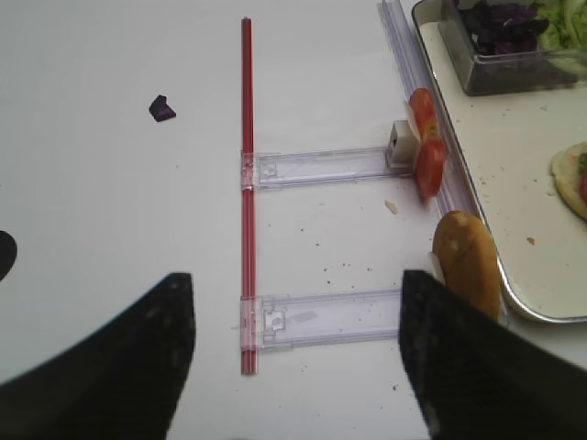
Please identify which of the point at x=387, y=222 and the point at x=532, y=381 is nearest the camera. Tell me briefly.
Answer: Looks like the point at x=532, y=381.
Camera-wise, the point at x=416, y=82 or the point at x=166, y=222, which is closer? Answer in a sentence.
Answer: The point at x=166, y=222 is nearer the lens.
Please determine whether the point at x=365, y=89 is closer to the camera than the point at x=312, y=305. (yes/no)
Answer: No
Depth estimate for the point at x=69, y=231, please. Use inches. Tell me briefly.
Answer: Maybe 14.7 inches.
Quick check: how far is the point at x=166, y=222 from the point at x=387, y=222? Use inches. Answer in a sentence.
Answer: They're about 7.2 inches apart.
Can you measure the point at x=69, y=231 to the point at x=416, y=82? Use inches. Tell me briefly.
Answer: Straight line: 13.8 inches.
